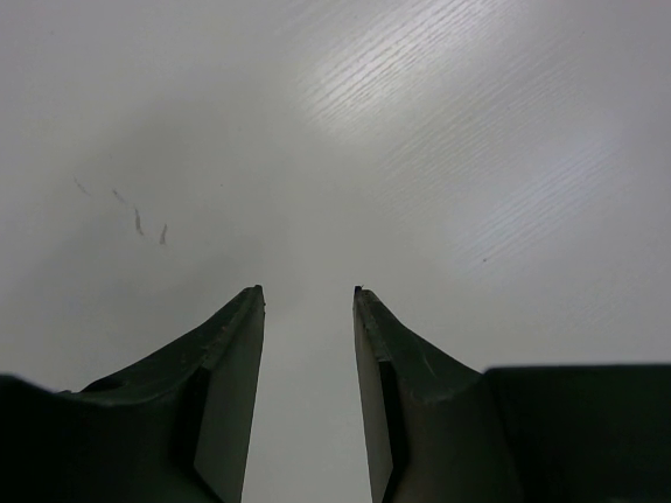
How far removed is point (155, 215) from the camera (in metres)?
0.287

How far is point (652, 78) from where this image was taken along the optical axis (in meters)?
0.301

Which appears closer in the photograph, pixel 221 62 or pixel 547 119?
pixel 221 62

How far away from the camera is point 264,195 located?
0.292m

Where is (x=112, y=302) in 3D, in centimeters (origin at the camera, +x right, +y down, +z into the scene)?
(-14.8, 3.4, 30.0)

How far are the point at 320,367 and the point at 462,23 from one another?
246 mm

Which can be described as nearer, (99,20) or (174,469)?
(174,469)

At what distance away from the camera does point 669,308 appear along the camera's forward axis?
1.159ft

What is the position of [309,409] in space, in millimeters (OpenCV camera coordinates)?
(-19, 117, 340)

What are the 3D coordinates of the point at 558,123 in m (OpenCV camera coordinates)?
(0.148, -0.085, 0.301)

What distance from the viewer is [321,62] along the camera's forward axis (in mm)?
273

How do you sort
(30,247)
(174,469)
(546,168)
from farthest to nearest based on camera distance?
1. (546,168)
2. (30,247)
3. (174,469)

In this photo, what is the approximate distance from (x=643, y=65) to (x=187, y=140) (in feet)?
0.980

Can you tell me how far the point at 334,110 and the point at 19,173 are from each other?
0.195 metres

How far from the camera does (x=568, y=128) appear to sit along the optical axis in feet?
0.996

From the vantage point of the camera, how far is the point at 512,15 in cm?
27.9

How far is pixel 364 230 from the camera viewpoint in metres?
0.307

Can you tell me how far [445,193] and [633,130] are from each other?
13.6cm

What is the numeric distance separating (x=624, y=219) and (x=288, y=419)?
0.283m

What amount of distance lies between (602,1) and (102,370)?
16.02 inches

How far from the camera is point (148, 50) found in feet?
0.853

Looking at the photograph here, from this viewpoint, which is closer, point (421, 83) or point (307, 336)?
point (421, 83)

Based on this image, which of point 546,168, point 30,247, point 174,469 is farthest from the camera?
point 546,168
